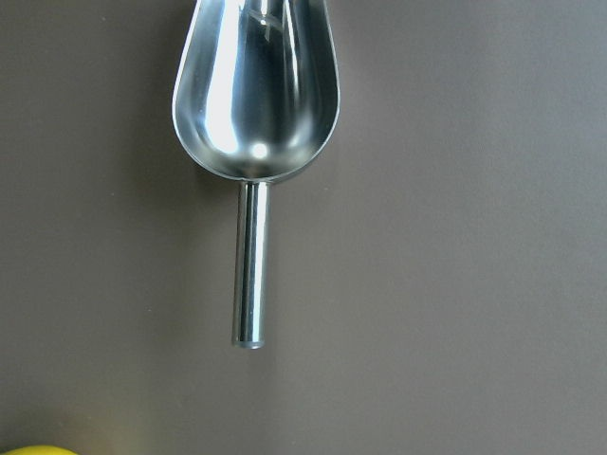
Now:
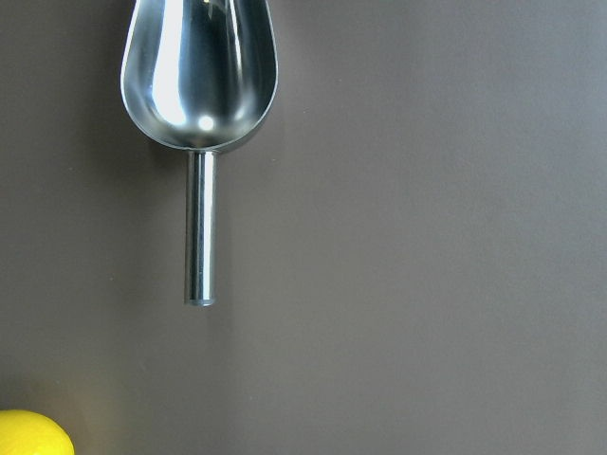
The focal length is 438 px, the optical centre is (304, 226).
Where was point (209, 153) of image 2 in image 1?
[262, 183]
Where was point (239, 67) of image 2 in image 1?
[296, 92]
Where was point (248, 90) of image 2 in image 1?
[305, 116]
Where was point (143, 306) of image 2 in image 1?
[182, 340]
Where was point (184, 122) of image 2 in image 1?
[236, 150]
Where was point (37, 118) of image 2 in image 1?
[82, 140]
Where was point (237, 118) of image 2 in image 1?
[292, 146]
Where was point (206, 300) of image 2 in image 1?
[255, 342]
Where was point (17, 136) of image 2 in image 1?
[60, 159]
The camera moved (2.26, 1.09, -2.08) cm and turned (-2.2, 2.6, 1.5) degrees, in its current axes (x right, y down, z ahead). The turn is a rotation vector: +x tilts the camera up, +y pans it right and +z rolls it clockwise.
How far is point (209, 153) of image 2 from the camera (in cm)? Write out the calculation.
Match in image 1: (262, 183)
Lens distortion: small
Corrected for the turn = (262, 183) rotated by (2.2, -2.6, -1.5) degrees = (240, 167)
Disparity in x = 240 − 209 = 31 px
Pixels from centre = 240 − 304 = -64 px
Depth = (focal length × move right − pixels from centre × move ahead) / disparity = (438 × 2.26 − (-64) × (-2.08)) / 31 = (989.88 − 133.12) / 31 = 856.76 / 31 = 27.6 cm
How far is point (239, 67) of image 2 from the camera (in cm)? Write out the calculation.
Match in image 1: (296, 92)
Lens distortion: small
Corrected for the turn = (296, 92) rotated by (2.2, -2.6, -1.5) degrees = (272, 74)
Disparity in x = 272 − 239 = 33 px
Pixels from centre = 272 − 304 = -32 px
Depth = (focal length × move right − pixels from centre × move ahead) / disparity = (438 × 2.26 − (-32) × (-2.08)) / 33 = (989.88 − 66.56) / 33 = 923.32 / 33 = 28.0 cm
